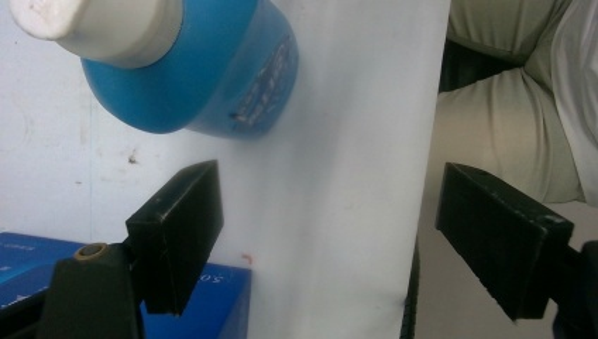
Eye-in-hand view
Please tell me the depth of the blue box near (x=226, y=297) as seen from the camera. Answer in centimetres. Answer in JSON. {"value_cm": 23.0}
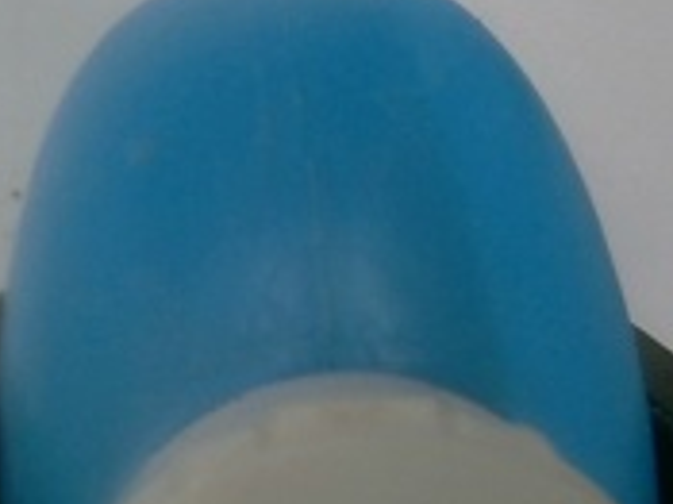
Please tell me the depth of the spot at (x=17, y=148) as seen from the camera. Answer in centimetres. Answer in JSON. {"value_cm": 21.4}
